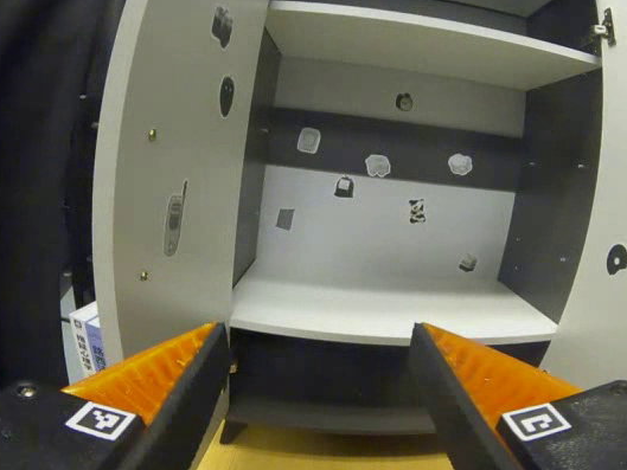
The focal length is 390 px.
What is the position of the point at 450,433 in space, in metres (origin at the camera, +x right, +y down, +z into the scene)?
(0.039, 0.070, 0.094)

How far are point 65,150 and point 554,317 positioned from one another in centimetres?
90.7

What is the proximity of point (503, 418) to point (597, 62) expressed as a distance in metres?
0.551

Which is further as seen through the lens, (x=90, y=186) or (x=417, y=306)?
(x=90, y=186)

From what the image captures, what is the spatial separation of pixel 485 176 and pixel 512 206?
91 millimetres

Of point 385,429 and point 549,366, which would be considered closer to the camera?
point 549,366

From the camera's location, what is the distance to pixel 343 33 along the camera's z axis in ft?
1.518

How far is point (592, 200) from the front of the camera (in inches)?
15.91

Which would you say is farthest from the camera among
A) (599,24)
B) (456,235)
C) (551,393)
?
(456,235)

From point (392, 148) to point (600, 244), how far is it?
411 millimetres

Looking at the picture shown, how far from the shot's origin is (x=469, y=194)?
0.672 meters

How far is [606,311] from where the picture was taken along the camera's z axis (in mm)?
343

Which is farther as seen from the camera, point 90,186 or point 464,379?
point 90,186

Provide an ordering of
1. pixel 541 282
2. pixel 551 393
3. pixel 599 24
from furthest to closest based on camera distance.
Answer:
pixel 541 282 → pixel 599 24 → pixel 551 393

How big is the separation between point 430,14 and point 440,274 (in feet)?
1.896

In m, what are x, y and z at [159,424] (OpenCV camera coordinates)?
(-0.040, 0.059, 0.083)

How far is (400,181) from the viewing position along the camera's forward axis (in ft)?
2.226

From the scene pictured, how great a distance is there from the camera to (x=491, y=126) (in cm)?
63.4

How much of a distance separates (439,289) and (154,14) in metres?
0.634

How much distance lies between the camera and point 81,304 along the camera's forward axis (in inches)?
31.41

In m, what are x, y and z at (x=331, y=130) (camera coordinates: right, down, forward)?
(0.032, -0.215, 0.665)

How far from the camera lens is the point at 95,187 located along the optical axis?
17.4 centimetres

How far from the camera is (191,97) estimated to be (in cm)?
23.8
